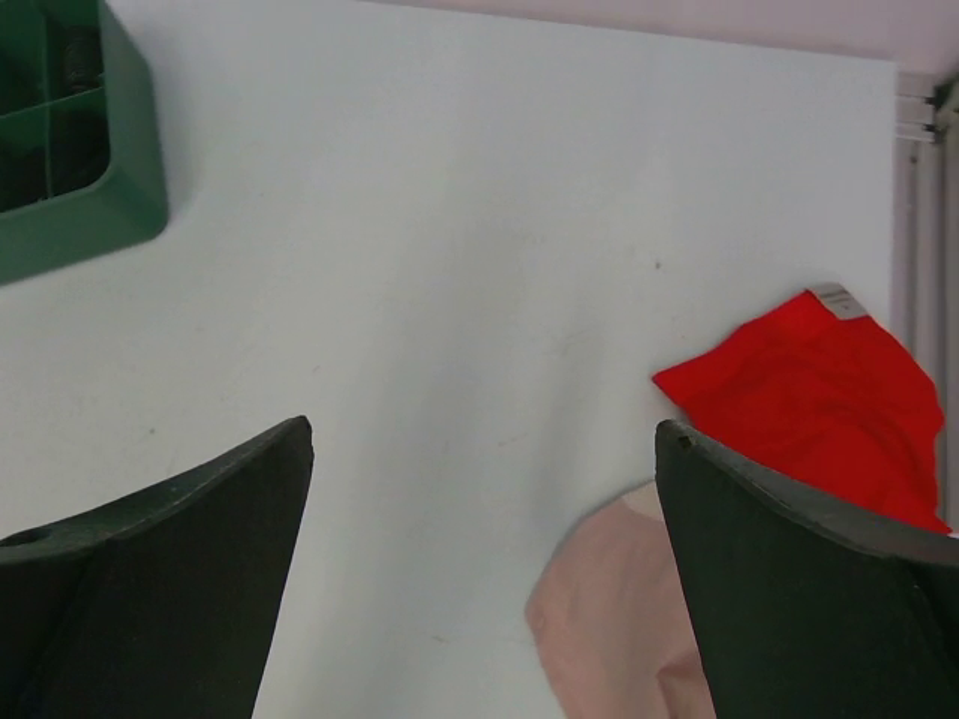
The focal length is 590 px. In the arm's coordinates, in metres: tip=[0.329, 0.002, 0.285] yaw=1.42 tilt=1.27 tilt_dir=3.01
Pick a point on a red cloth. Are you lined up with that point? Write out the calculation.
Red cloth: at (817, 397)
Where the gripper would land, going straight down: (515, 530)
Offset right in the picture ≈ 0.196 m
Offset up in the picture ≈ 0.073 m
Picture right, in the arm's axes = (cos(yaw), sin(yaw)) = (cos(1.42), sin(1.42)) = (0.150, 0.989)
Picture up, in the arm's axes = (-sin(yaw), cos(yaw)) = (-0.989, 0.150)
Move = offset right * picture right + offset up * picture up = 0.196 * (0.150, 0.989) + 0.073 * (-0.989, 0.150) = (-0.043, 0.205) m
New position = tip + move = (0.329, 0.002) + (-0.043, 0.205) = (0.286, 0.207) m
Length of the move = sqrt((-0.043)^2 + 0.205^2) = 0.209 m
Lined up (within 0.02 m)? 0.209 >= 0.02, so no
